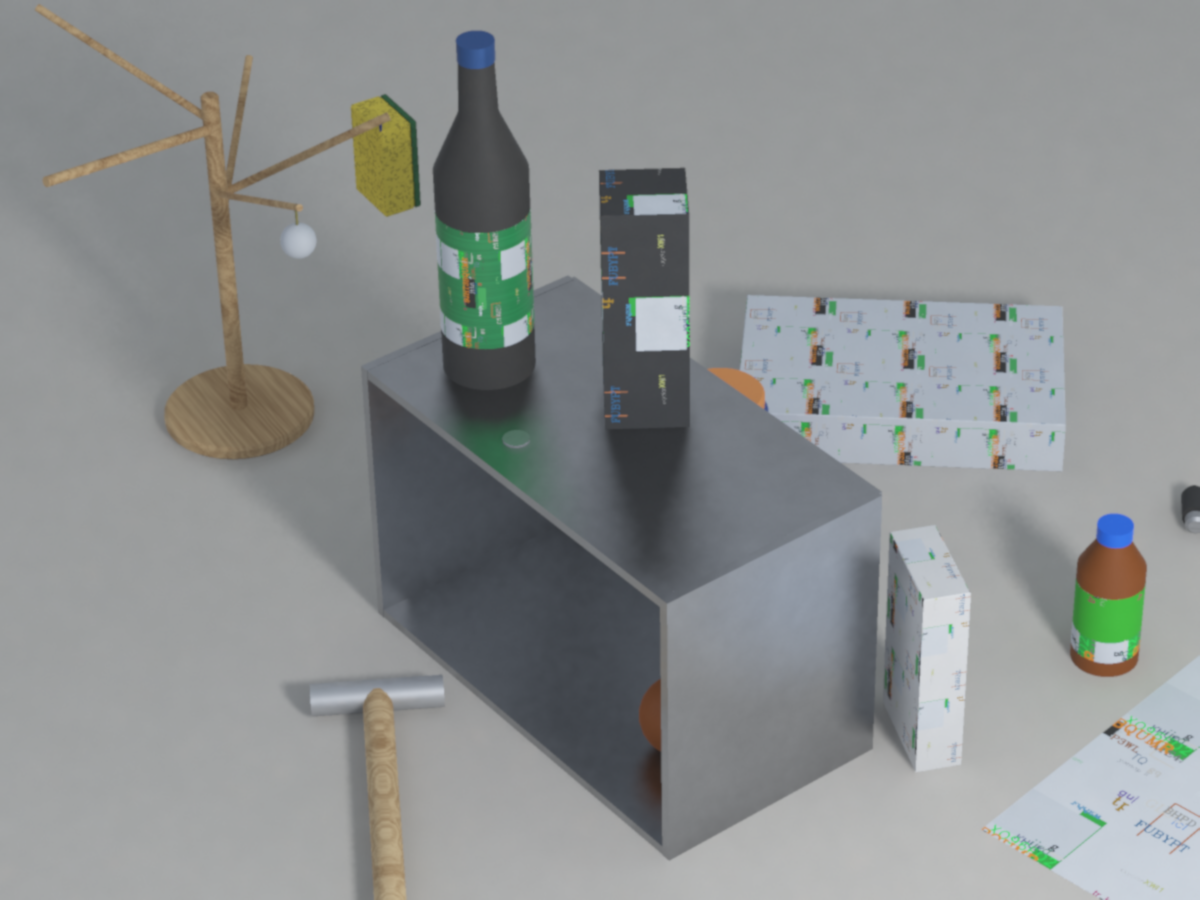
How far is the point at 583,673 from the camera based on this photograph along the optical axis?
115.61 inches

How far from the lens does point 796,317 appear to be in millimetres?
3282

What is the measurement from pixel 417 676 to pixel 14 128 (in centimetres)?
104.3

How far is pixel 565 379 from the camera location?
2.848 meters

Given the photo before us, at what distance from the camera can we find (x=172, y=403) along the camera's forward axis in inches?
128.07

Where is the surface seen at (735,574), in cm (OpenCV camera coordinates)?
(10.2, 9.4, 264.5)

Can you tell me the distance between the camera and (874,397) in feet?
10.417

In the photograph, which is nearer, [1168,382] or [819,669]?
[819,669]

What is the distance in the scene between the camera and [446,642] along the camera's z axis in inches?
117.04

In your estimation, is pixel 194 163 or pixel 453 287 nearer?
pixel 453 287

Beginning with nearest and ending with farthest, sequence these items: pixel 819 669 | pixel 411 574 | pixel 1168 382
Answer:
pixel 819 669 < pixel 411 574 < pixel 1168 382

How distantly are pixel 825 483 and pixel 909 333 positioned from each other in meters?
0.557

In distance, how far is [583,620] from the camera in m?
2.993

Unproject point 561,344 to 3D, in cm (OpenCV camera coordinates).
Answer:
(-3.2, -8.7, 288.8)

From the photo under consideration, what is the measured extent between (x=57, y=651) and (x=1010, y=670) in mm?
806

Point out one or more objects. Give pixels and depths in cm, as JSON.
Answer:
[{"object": "box", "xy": [926, 647], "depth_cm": 276.5}]

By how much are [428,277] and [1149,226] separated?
0.718m

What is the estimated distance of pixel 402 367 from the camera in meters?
2.866
